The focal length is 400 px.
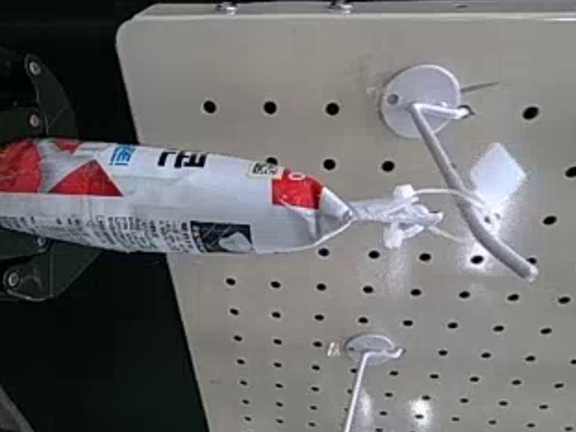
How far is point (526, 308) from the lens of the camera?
0.25 metres

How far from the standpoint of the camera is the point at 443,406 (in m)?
0.32

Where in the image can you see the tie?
(402, 216)

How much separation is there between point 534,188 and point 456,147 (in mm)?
47

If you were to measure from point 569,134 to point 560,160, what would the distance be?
1.3 cm

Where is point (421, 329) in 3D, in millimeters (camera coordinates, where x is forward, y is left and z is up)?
(270, -88, -75)

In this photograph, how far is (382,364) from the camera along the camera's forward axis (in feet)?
0.97

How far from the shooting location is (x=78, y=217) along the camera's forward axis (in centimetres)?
9.8

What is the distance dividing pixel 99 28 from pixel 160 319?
214 mm

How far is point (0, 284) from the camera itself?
10.3 centimetres

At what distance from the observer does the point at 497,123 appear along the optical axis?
0.18 m

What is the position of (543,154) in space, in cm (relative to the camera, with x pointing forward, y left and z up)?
(19.3, -12.0, 2.9)

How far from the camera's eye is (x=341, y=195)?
0.699 feet

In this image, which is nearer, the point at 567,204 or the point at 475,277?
the point at 567,204

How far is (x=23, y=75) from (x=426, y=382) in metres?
0.31

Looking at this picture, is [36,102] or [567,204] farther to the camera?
[567,204]

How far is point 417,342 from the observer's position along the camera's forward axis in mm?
279
